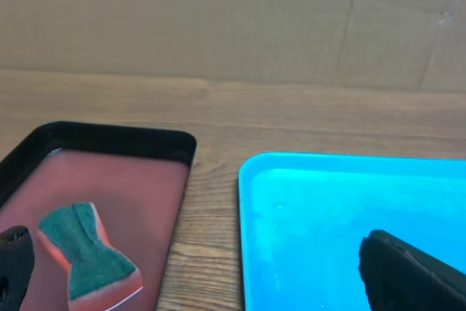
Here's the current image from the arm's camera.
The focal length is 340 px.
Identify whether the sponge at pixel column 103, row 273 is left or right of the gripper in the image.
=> left
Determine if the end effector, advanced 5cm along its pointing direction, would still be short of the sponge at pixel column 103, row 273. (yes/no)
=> yes
